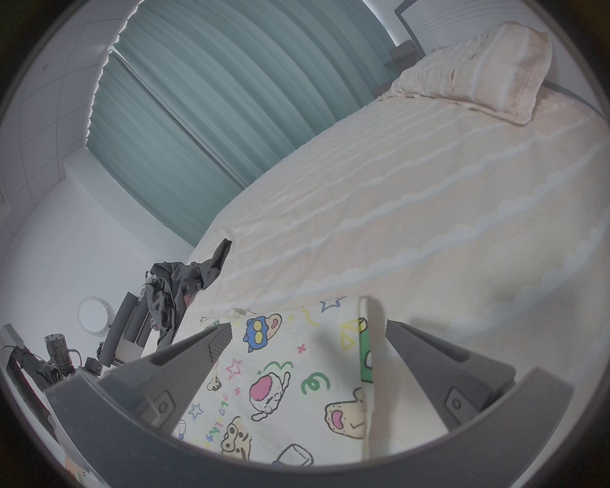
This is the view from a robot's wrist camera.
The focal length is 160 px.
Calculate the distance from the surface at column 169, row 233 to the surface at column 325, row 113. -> It's about 2.61 m.
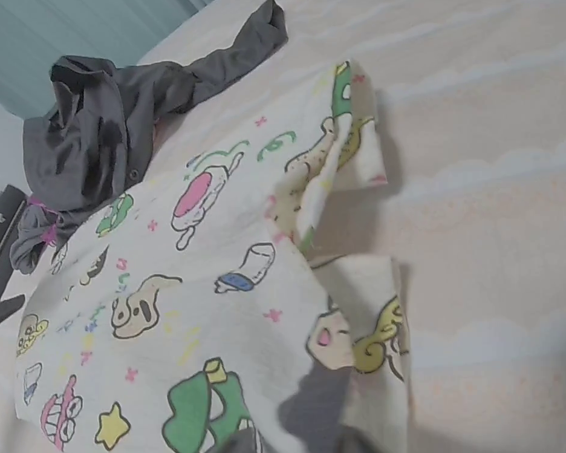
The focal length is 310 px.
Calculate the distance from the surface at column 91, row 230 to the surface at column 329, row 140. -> It's about 0.25 m.
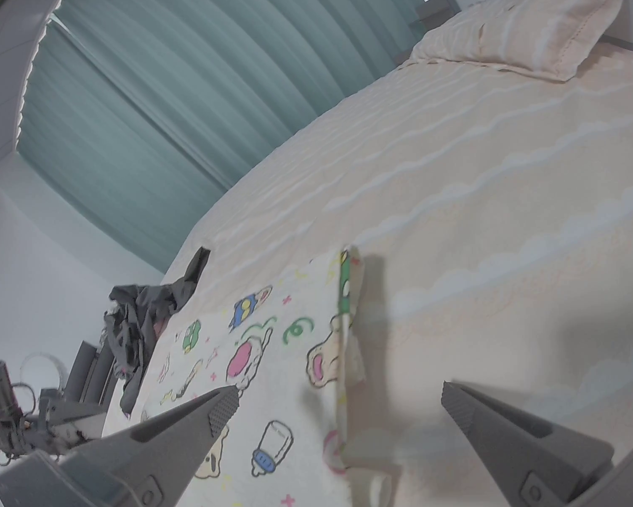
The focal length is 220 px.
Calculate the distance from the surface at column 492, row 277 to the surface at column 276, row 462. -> It's about 0.16 m.
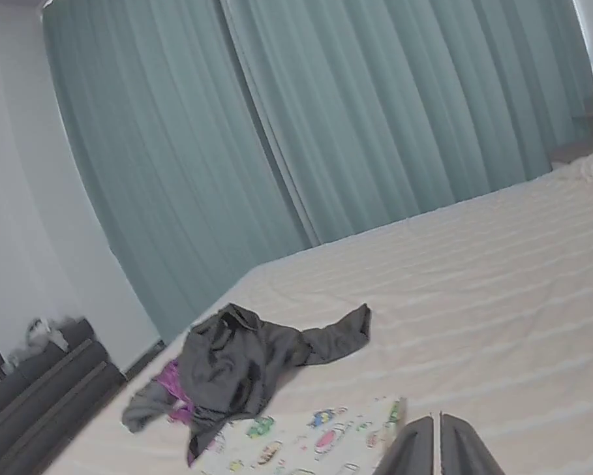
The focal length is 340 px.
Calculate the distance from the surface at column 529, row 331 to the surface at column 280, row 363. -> It's about 0.47 m.
